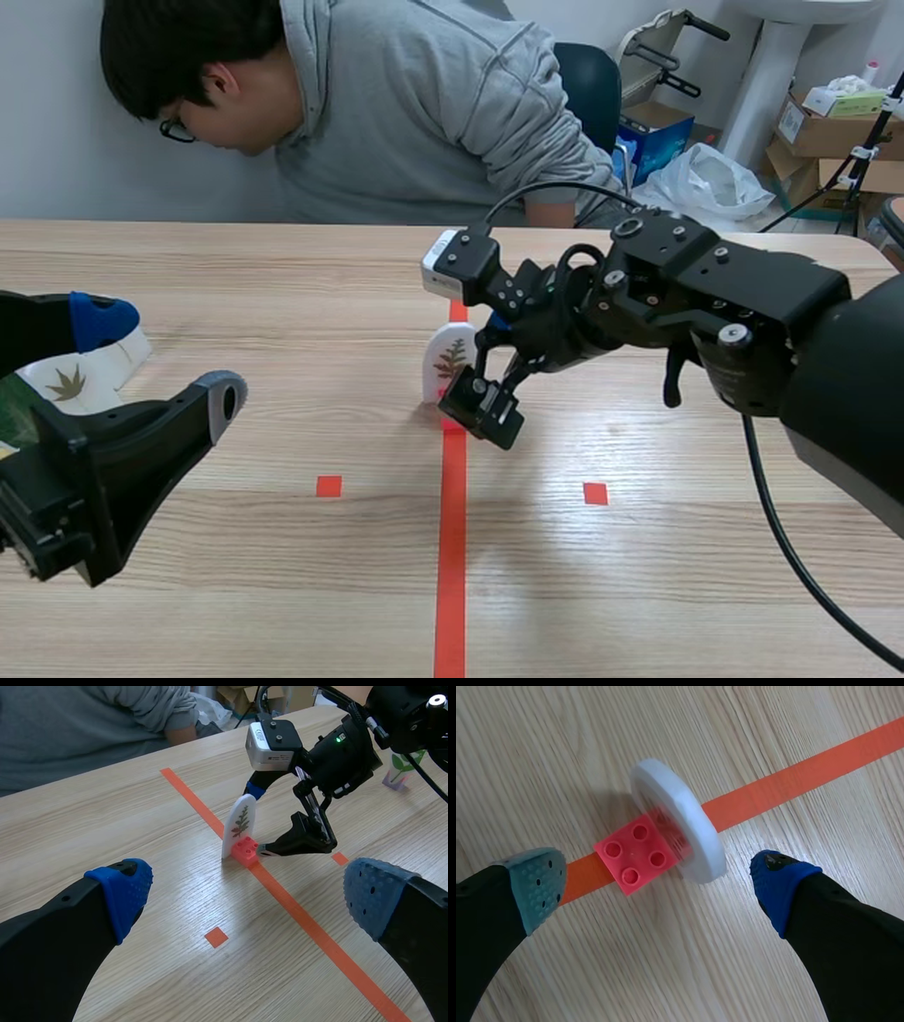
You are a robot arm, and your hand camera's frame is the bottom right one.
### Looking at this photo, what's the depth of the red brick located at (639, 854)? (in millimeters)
Roughly 151 mm

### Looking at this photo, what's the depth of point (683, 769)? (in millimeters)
Roughly 178 mm

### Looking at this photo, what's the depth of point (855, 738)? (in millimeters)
Roughly 201 mm

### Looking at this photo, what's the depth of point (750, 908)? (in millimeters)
Roughly 184 mm

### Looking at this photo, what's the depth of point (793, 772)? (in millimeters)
Roughly 191 mm

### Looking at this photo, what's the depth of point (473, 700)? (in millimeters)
Roughly 158 mm

